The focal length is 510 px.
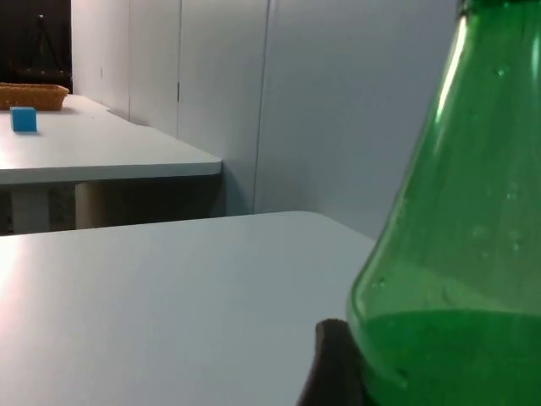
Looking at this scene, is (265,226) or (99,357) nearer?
(99,357)

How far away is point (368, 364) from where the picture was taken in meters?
0.091

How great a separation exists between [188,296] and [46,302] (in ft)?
0.384

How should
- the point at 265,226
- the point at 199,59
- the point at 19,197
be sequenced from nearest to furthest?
the point at 265,226, the point at 19,197, the point at 199,59

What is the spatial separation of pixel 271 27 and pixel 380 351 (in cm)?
81.3

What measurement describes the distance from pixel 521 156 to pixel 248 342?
34.2 centimetres

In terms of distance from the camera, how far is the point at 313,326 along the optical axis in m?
0.434

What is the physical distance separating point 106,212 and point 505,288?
1.687 metres

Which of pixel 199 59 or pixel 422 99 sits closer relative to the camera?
pixel 422 99

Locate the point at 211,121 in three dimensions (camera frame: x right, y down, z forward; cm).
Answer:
(-11.9, -19.9, 106.2)

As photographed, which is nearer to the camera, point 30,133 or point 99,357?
point 99,357

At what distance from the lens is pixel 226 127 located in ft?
3.309

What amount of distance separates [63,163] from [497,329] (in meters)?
0.948

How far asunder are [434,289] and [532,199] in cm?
2.0

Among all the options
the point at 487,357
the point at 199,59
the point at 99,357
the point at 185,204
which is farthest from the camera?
the point at 185,204

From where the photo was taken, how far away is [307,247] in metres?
0.623

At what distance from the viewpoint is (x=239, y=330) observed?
41.6 centimetres

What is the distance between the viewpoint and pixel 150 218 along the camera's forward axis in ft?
4.367

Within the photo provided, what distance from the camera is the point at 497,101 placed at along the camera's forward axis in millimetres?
79

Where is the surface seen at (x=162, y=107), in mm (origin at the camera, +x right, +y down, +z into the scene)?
(-269, -277, 1302)

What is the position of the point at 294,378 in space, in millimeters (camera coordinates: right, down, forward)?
(17, 111, 358)

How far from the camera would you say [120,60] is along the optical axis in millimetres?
1571

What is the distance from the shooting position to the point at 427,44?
0.567 m
